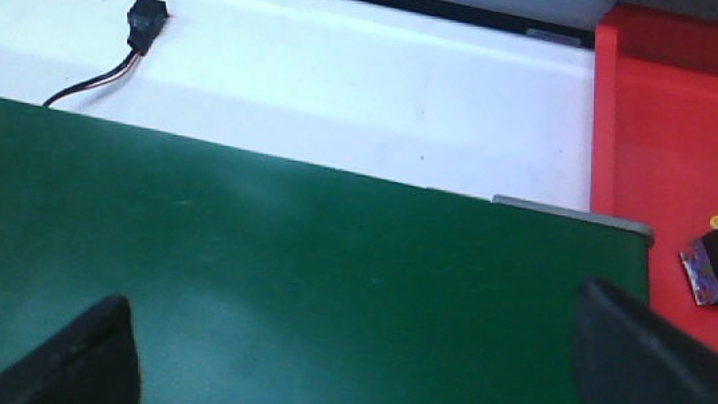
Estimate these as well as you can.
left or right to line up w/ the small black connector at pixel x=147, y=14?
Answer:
Hmm, left.
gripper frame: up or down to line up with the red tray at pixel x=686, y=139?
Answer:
You'd move down.
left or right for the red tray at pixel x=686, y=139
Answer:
From what I can see, right.
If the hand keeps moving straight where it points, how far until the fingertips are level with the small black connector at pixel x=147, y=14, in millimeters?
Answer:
About 345 mm along the axis.
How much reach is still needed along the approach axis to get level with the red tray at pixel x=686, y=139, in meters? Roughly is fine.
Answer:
I'd say 0.30 m.
